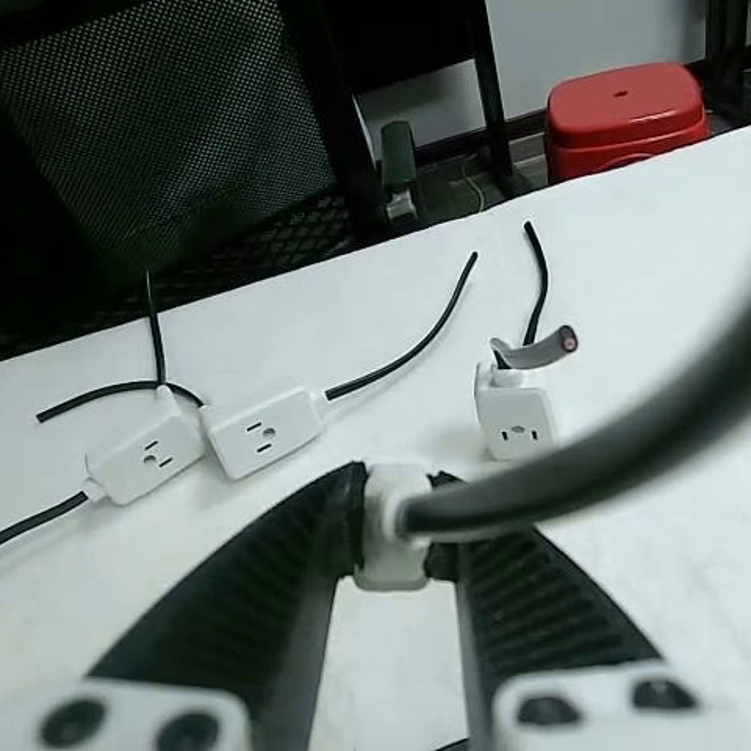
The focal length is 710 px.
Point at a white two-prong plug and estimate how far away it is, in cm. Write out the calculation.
Pixel: (512, 398)
Endpoints: (479, 416), (548, 399)
Apparent size = √((548 - 479)² + (416 - 399)²) = 71 px
True size ≈ 2.8 cm
Depth = focal length × true size / apparent size = 710 × 2.8 / 71 = 28.0 cm
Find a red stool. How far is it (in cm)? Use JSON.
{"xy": [623, 116], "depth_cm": 103.8}
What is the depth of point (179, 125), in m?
0.59
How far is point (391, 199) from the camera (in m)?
0.69
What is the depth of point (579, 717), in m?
0.08
